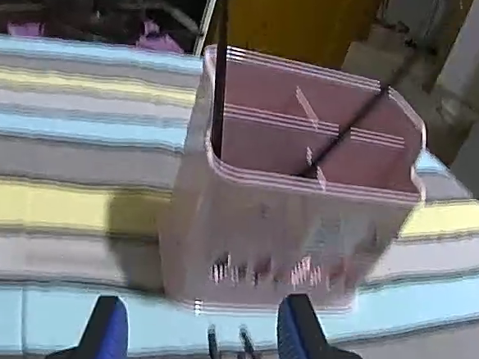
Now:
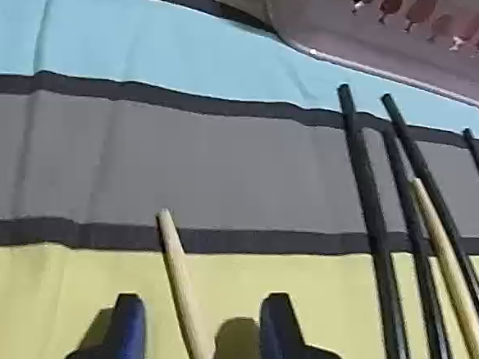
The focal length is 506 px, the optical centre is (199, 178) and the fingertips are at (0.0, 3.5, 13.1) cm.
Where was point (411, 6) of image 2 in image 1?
[254, 268]
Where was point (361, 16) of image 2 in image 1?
[221, 280]
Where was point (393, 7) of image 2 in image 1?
[241, 271]
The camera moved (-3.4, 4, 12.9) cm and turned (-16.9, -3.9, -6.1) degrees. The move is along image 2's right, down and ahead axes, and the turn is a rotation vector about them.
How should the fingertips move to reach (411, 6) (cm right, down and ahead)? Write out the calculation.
Match in image 1: (254, 268)
Lens distortion: too large to triangulate
Estimated depth ≈ 18.7 cm
Right of the camera ≈ 8.7 cm
Down from the camera ≈ -7.1 cm
Offset = (right, down, depth) - fingertips = (8.7, -7.1, 18.7) - (0.0, 3.5, 13.1) = (8.7, -10.6, 5.6) cm
Would closing now pinch that exact spot? no
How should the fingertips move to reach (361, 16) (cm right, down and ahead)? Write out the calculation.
Match in image 1: (221, 280)
Lens distortion: too large to triangulate
Estimated depth ≈ 19.3 cm
Right of the camera ≈ 6.6 cm
Down from the camera ≈ -6.7 cm
Offset = (right, down, depth) - fingertips = (6.6, -6.7, 19.3) - (0.0, 3.5, 13.1) = (6.6, -10.2, 6.2) cm
Would closing now pinch that exact spot? no
